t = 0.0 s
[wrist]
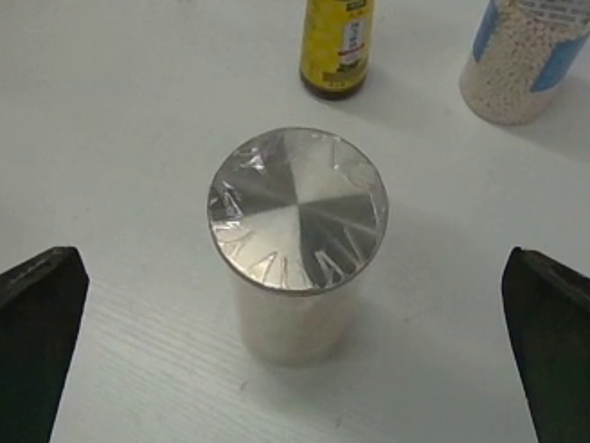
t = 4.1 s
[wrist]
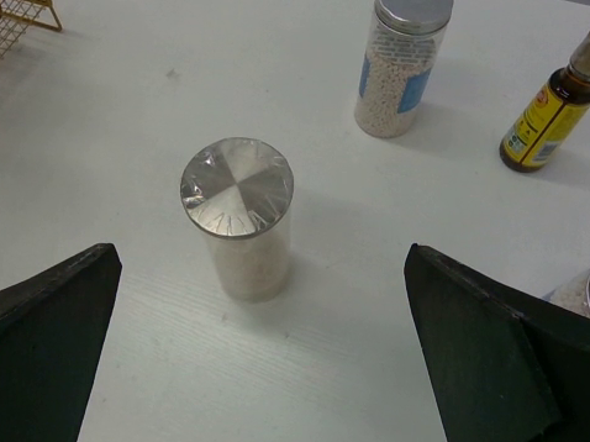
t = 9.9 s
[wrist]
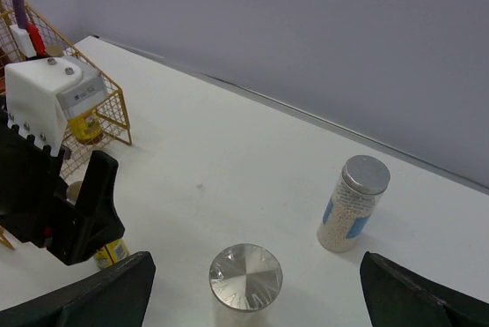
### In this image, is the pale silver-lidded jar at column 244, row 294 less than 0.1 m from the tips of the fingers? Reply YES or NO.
NO

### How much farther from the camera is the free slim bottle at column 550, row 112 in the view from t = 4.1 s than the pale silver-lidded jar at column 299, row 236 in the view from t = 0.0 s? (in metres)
0.122 m

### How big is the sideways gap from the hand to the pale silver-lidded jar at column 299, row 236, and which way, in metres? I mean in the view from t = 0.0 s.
0.003 m to the right

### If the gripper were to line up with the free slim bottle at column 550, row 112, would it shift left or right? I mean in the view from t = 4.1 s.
Right

